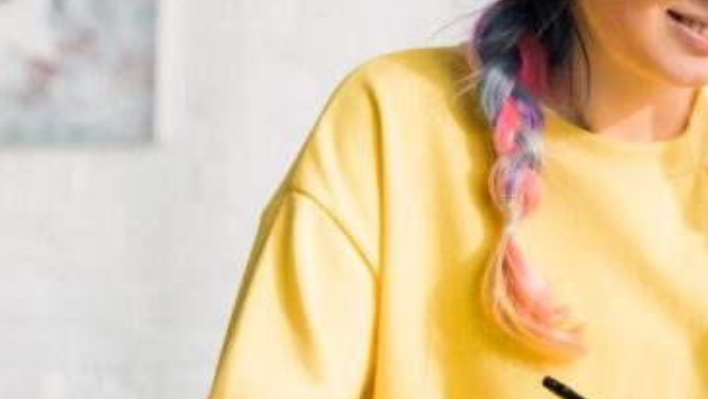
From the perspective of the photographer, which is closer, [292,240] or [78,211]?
[292,240]

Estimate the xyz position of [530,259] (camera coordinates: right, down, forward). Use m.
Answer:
(0.14, 0.05, 1.49)

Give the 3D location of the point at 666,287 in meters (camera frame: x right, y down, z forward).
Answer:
(0.25, 0.07, 1.49)

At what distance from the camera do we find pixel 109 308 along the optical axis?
11.1 ft

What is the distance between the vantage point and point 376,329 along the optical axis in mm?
1498

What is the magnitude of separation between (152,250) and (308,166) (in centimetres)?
189

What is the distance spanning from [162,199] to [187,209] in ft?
0.18

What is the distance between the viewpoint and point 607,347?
4.84ft

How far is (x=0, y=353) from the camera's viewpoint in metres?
3.46

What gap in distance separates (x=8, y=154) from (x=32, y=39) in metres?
0.22

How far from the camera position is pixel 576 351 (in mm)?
1455

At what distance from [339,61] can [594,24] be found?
1728 mm

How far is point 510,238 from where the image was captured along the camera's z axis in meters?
1.46

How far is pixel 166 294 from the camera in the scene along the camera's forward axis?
3331 millimetres

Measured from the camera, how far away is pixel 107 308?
3.38 metres

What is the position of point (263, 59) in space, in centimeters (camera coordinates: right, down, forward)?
(-16, -25, 326)

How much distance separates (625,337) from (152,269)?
6.41 ft

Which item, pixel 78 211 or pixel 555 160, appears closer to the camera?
pixel 555 160

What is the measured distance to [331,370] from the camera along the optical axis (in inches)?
54.8

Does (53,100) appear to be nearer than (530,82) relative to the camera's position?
No

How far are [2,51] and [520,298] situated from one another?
2.21 meters
